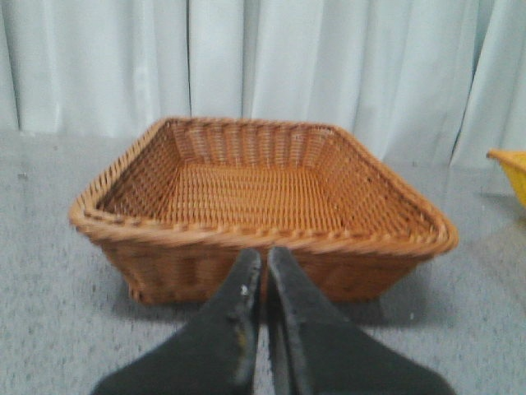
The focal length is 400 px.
Input: Which half of the photo would a careless crop have to discard to lose the part of the yellow basket @ (512, 160), right or left?
[A] right
[B] left
Output: A
Input: Because of the yellow basket @ (512, 160), which side of the frame is the risky lane, left or right?
[A] right
[B] left
Output: A
